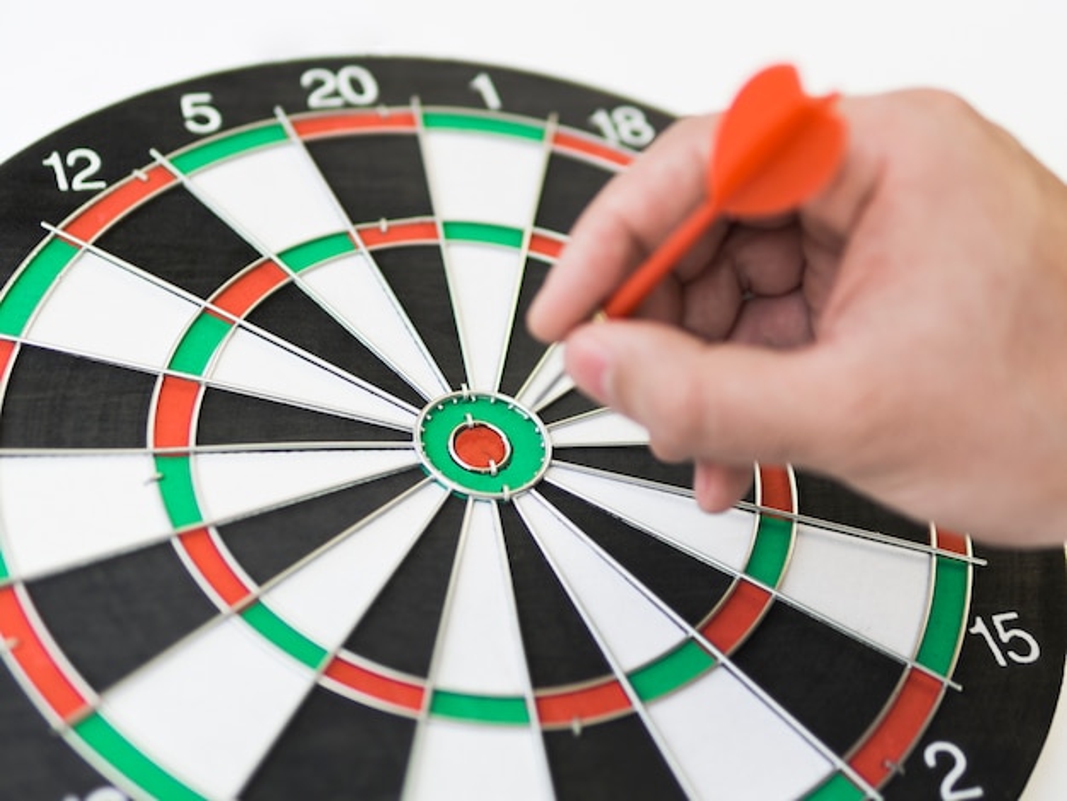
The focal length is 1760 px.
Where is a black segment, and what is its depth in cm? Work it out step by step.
Pixel: (278, 423)
Edges: (200, 416), (409, 435)
Size in pixels = √((409 - 200)² + (435 - 416)²) = 210 px
True size ≈ 5.9 cm
Depth = focal length · true size / size in pixels = 1760 · 5.9 / 210 = 49.4 cm
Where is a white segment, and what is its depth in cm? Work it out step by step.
Pixel: (285, 476)
Edges: (196, 489), (416, 457)
Size in pixels = √((416 - 196)² + (489 - 457)²) = 222 px
True size ≈ 6.1 cm
Depth = focal length · true size / size in pixels = 1760 · 6.1 / 222 = 48.4 cm
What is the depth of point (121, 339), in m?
0.500
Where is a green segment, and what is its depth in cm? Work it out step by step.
Pixel: (483, 125)
Edges: (423, 118), (544, 132)
Size in pixels = √((544 - 423)² + (132 - 118)²) = 122 px
True size ≈ 4.1 cm
Depth = focal length · true size / size in pixels = 1760 · 4.1 / 122 = 59.1 cm
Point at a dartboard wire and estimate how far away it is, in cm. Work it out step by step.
Pixel: (788, 515)
Edges: (556, 461), (986, 563)
Size in pixels = √((986 - 556)² + (563 - 461)²) = 442 px
True size ≈ 12.9 cm
Depth = focal length · true size / size in pixels = 1760 · 12.9 / 442 = 51.4 cm
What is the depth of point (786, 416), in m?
0.408
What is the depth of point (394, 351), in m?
0.523
